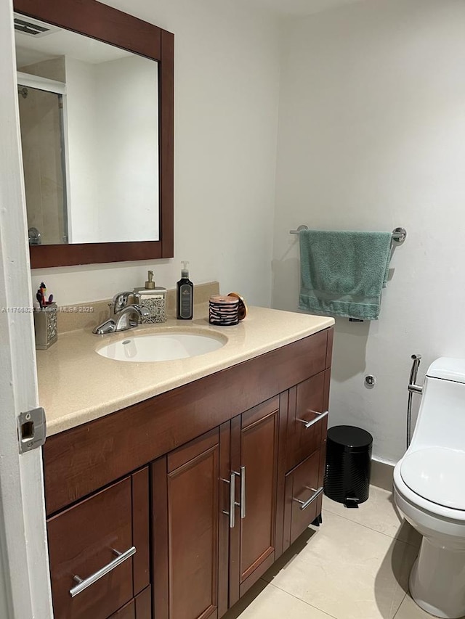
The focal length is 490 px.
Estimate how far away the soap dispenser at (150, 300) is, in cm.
170.6
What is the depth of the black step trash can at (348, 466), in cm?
220.7
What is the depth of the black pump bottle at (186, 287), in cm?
177.7
